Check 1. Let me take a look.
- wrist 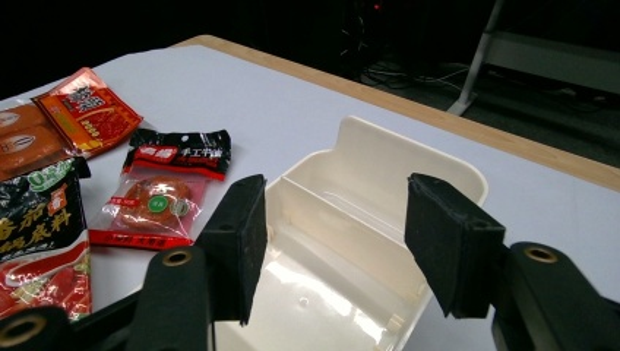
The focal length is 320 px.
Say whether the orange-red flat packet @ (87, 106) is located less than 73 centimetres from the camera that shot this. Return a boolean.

true

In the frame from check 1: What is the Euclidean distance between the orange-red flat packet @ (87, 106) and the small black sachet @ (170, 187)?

It's about 23.4 centimetres.

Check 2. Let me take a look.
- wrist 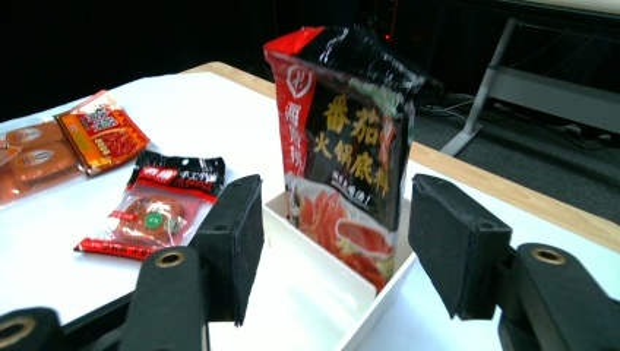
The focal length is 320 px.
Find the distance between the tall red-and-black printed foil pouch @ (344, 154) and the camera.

The tall red-and-black printed foil pouch @ (344, 154) sits about 21.8 centimetres away.

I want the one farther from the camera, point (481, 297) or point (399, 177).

Point (399, 177), it's more distant.

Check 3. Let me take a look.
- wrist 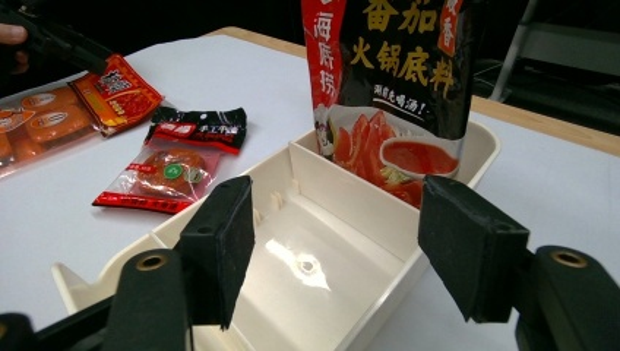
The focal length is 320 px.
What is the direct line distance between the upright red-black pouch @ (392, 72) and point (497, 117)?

They're about 28.8 centimetres apart.

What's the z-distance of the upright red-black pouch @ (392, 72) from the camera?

The depth is 18.1 centimetres.

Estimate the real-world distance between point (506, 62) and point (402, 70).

~161.7 centimetres

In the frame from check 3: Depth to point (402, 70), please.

It's 17.3 centimetres away.

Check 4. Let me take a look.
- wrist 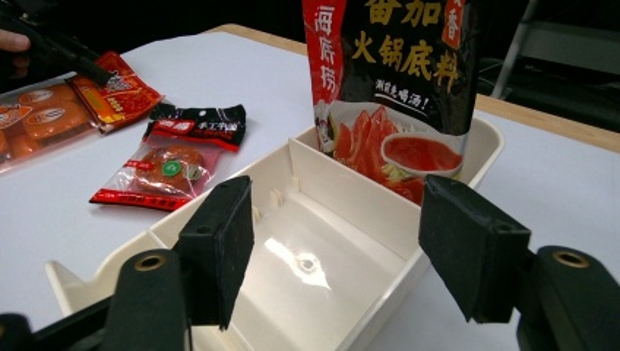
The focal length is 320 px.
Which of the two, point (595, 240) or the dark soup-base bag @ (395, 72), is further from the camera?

That would be point (595, 240).

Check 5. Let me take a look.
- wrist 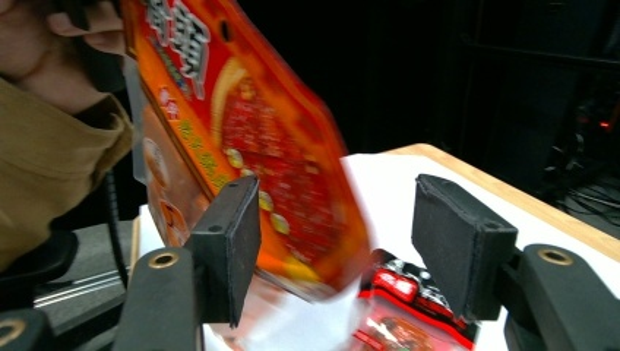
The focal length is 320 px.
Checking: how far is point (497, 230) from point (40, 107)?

About 31.5 centimetres apart.

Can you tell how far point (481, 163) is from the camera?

It's about 156.3 centimetres away.

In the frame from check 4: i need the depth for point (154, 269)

6.3 centimetres from the camera.

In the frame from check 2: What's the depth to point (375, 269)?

Maybe 22.0 centimetres.

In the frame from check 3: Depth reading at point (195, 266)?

Its depth is about 6.9 centimetres.

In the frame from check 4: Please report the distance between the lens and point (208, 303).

Point (208, 303) sits about 7.1 centimetres away.

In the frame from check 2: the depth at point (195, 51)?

146.8 centimetres from the camera.

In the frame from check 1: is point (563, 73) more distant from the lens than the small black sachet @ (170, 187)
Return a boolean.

true

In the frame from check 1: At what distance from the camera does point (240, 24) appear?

The depth is 149.1 centimetres.

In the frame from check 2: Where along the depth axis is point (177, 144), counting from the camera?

It's about 46.0 centimetres away.

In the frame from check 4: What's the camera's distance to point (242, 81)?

It's roughly 45.8 centimetres from the lens.

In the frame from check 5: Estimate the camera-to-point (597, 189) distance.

The depth is 166.2 centimetres.

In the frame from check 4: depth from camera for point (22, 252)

Depth: 25.7 centimetres.

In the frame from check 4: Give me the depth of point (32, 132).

Roughly 35.7 centimetres.

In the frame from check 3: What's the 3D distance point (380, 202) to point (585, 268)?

About 15.1 centimetres apart.

